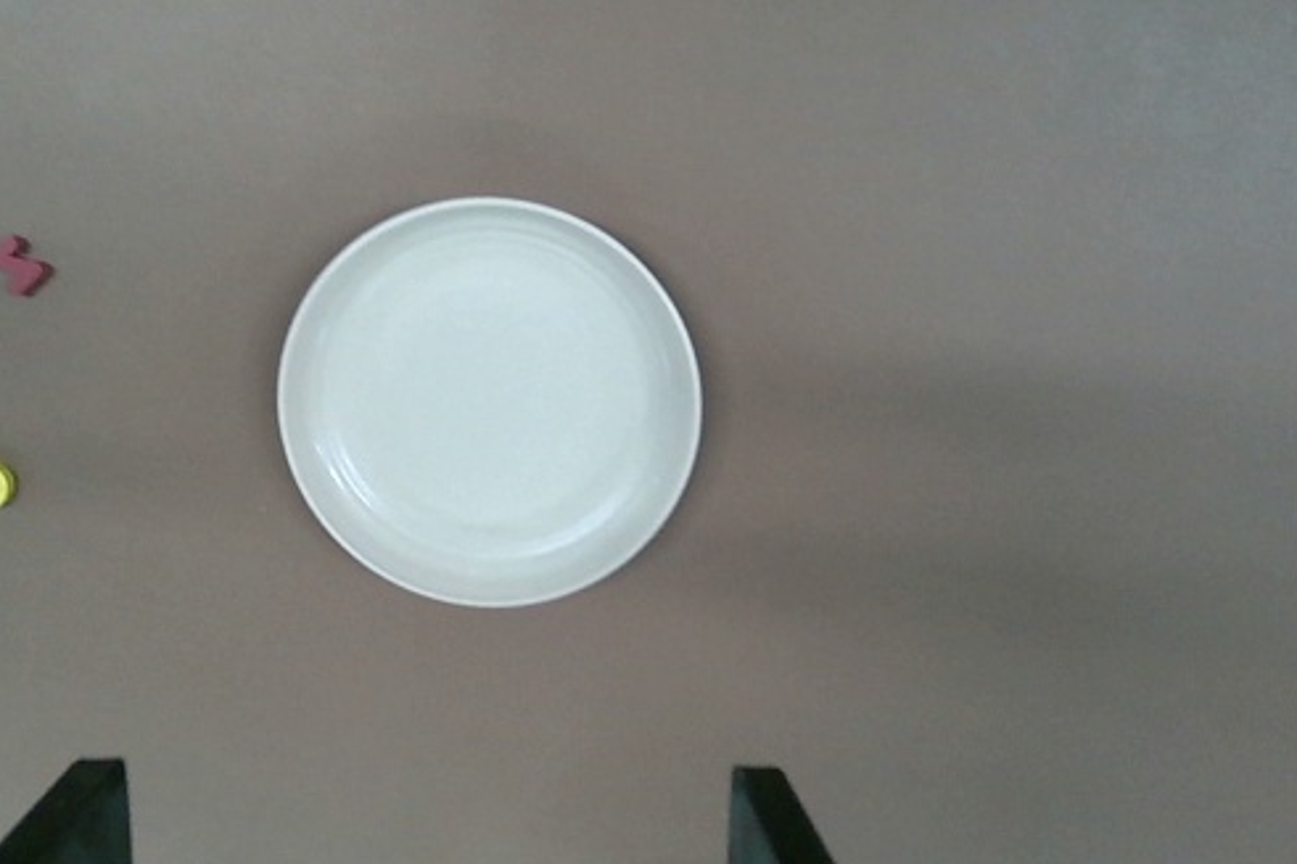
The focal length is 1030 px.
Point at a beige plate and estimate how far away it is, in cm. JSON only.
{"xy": [490, 405], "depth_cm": 50.3}
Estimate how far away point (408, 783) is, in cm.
56.7
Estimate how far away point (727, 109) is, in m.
0.462
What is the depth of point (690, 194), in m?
0.473
